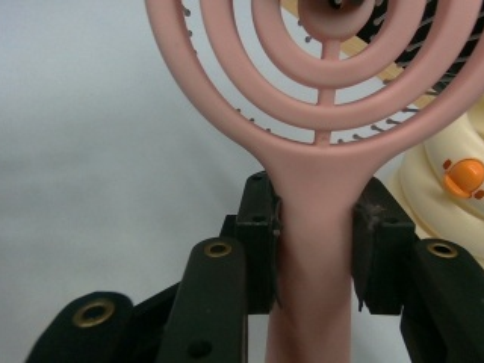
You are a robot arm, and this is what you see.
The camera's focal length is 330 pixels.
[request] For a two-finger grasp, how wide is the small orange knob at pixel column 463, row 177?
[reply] Around 2.0 cm across.
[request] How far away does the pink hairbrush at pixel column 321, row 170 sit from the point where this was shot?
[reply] The pink hairbrush at pixel column 321, row 170 sits about 7.5 cm away.
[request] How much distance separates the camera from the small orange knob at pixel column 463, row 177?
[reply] Roughly 17.1 cm.
